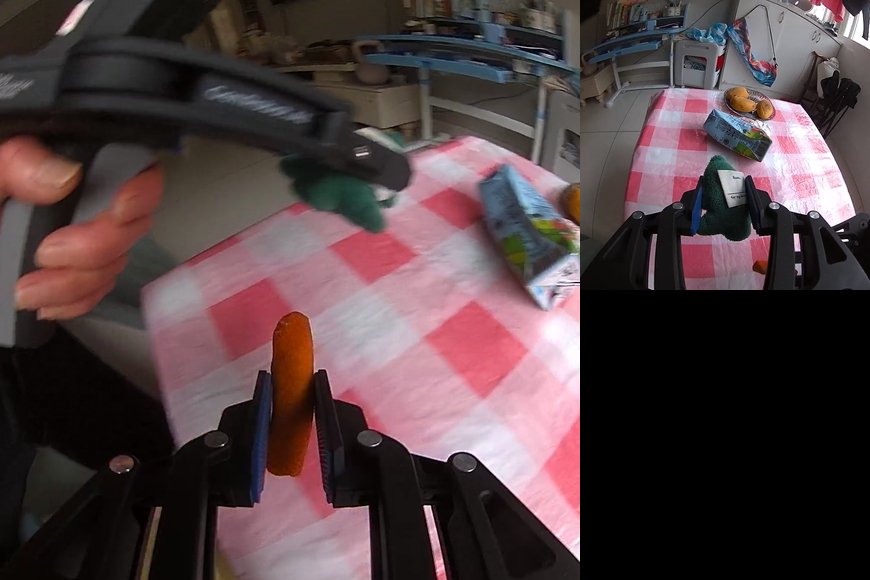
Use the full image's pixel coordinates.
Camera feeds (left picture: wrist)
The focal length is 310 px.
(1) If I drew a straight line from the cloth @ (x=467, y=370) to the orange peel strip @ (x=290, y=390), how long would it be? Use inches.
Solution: 5 in
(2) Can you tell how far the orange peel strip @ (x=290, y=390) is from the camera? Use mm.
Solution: 107 mm
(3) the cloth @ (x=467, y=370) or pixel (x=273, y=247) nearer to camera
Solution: the cloth @ (x=467, y=370)
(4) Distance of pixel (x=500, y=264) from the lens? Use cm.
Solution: 21 cm
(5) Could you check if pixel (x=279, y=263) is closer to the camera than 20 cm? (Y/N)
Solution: N
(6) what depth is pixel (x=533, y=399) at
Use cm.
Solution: 13 cm
